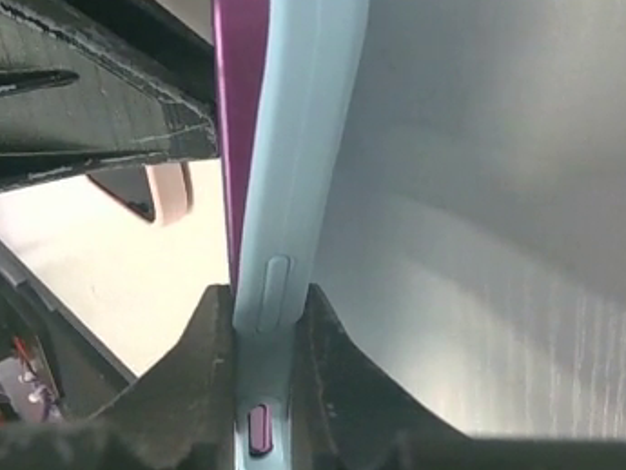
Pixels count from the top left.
The spot at pixel (166, 289) — depth? Answer in centimetres.
Answer: 29.0 cm
Straight-line distance, the spot at pixel (316, 104) to the spot at pixel (334, 380)? Answer in centimetres.
Answer: 3.6 cm
What's the camera depth reading for the spot at pixel (398, 86)? Answer in centimetres.
Answer: 14.0 cm
which one is more distant the spot at pixel (487, 287) or the spot at pixel (140, 323)
Answer: The spot at pixel (140, 323)
Estimate the camera's range to the spot at pixel (474, 84). Answer in centimetres.
Answer: 12.6 cm
